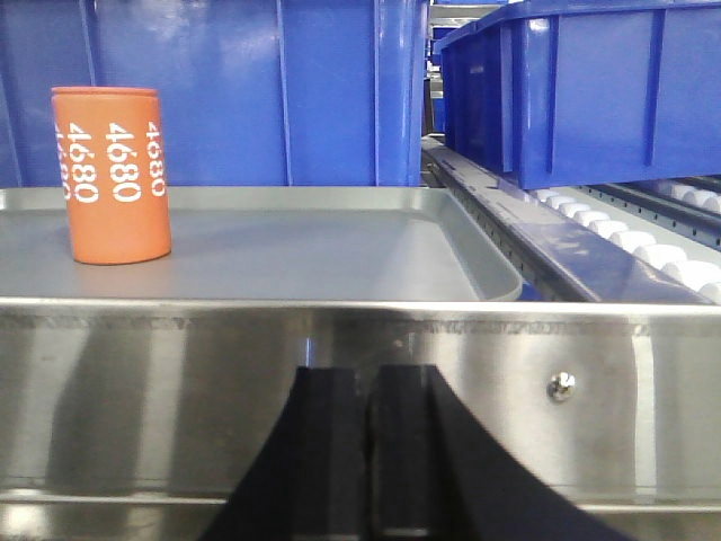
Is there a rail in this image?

Yes

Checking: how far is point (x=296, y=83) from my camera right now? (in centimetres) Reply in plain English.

The image puts point (x=296, y=83) at a depth of 41.2 cm.

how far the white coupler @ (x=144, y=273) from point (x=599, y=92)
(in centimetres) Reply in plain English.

I can't tell, because I don't see any white coupler.

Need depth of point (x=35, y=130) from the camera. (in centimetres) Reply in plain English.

Along the camera's viewing axis, point (x=35, y=130) is 42.4 cm out.

